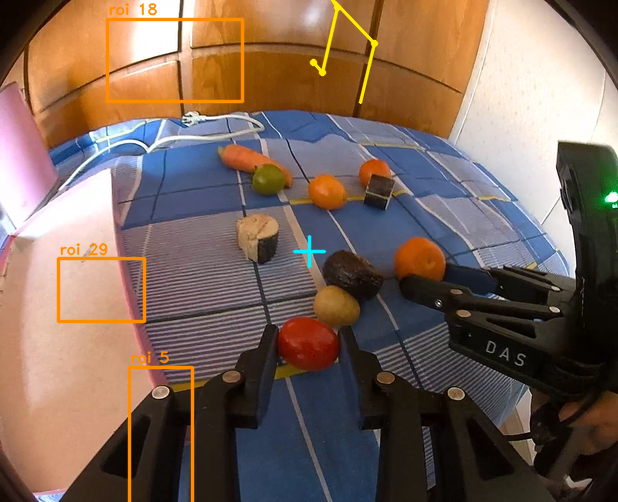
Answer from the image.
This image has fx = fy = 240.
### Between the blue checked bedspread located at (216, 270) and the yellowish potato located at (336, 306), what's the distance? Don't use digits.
nine centimetres

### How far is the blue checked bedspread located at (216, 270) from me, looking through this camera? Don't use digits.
seventeen centimetres

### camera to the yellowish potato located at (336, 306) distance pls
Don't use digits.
fourteen centimetres

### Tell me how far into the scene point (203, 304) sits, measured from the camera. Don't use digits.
fourteen centimetres

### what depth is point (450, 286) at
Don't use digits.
twelve centimetres

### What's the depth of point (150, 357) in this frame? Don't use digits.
ten centimetres

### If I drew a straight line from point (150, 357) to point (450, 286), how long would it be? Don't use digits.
seventeen centimetres

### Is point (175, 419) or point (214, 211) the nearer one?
point (175, 419)

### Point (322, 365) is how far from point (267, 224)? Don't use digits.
eleven centimetres

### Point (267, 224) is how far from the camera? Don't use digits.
seventeen centimetres

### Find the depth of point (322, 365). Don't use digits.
eleven centimetres

